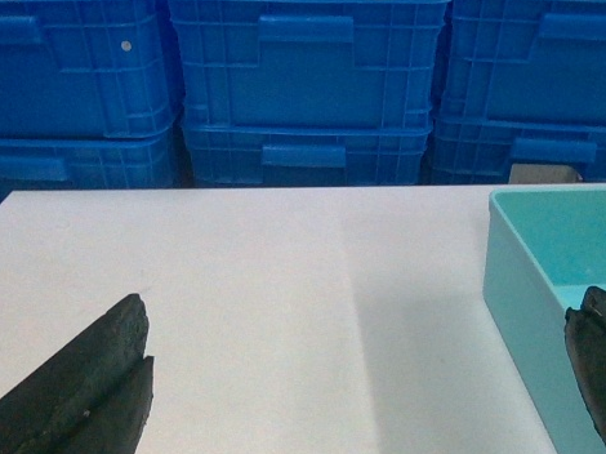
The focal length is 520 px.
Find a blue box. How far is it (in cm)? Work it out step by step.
Pixel: (339, 59)
Opposite edges: (178, 38), (436, 38)
Size in the image = 436 - 178 = 258 px
Real size ≈ 28.9 cm
Depth = focal length * real size / size in the image = 520 * 28.9 / 258 = 58.2 cm
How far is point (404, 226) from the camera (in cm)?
55.2
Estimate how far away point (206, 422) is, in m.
0.35
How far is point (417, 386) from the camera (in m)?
0.38
